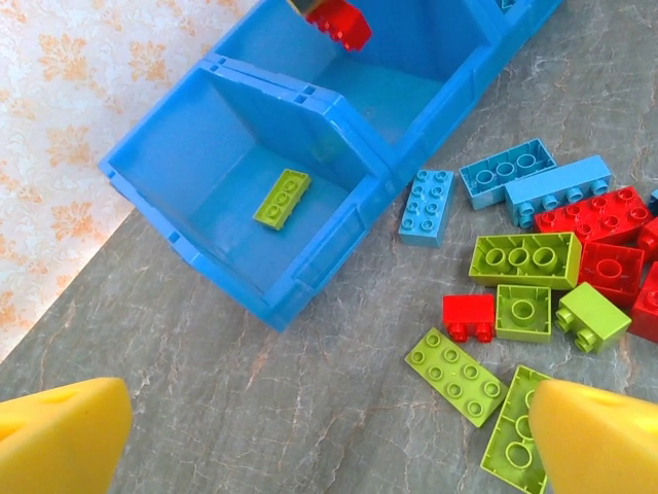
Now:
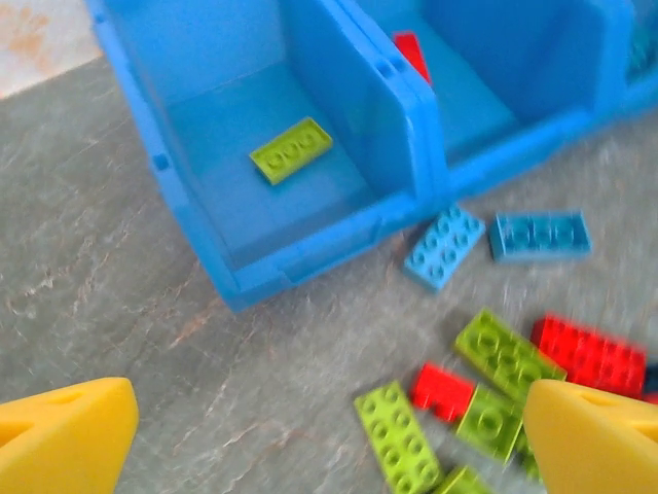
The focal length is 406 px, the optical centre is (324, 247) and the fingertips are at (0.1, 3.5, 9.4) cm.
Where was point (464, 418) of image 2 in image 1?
[497, 324]
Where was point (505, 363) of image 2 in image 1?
[518, 265]
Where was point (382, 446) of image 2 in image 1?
[443, 384]
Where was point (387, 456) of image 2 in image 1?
[449, 391]
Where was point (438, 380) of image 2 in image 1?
[461, 303]
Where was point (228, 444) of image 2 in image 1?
[319, 442]
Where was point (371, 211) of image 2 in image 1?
[345, 202]
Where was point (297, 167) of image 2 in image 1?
[291, 207]
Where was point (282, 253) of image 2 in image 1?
[292, 266]
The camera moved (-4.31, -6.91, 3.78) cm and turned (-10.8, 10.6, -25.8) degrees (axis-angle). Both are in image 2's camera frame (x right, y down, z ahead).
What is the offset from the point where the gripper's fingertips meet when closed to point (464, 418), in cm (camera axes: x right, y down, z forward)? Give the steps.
In image 1: (497, 324)
Lens distortion: small
Without the rotation = (497, 324) rotated by (10.8, -10.6, 25.8) degrees = (383, 293)
Shift in y = 293 - 418 = -125 px
Pixels from centre = 293 - 247 = 46 px
Depth = (focal length × move down - pixels from centre × move ahead) / shift = (406 × (-6.91) - 46 × 3.78) / (-125) = (-2805.46 - 173.88) / (-125) = -2979.34 / (-125) = 23.8 cm
Right of the camera = (x - centre x) × depth / focal length = (464 - 324) × 23.8 / 406 = 8.2 cm
Down from the camera = (y - centre y) × depth / focal length = (418 - 247) × 23.8 / 406 = 10.0 cm
Offset = (right, down, depth) - fingertips = (8.2, 10.0, 23.8) - (0.1, 3.5, 9.4) = (8.1, 6.5, 14.4) cm
If I closed now, would that point be between the fingertips? no
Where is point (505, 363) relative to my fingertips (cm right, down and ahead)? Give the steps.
In image 1: (518, 265)
Lens distortion: small
Without the rotation = (518, 265) rotated by (10.8, -10.6, 25.8) degrees = (425, 253)
Shift in y = 253 - 363 = -110 px
Pixels from centre = 253 - 247 = 6 px
Depth = (focal length × move down - pixels from centre × move ahead) / shift = (406 × (-6.91) - 6 × 3.78) / (-110) = (-2805.46 - 22.68) / (-110) = -2828.14 / (-110) = 25.7 cm
Right of the camera ≈ 11.6 cm
Down from the camera ≈ 7.4 cm
Offset = (right, down, depth) - fingertips = (11.6, 7.4, 25.7) - (0.1, 3.5, 9.4) = (11.5, 3.9, 16.3) cm
If I closed now, would that point be between the fingertips? no
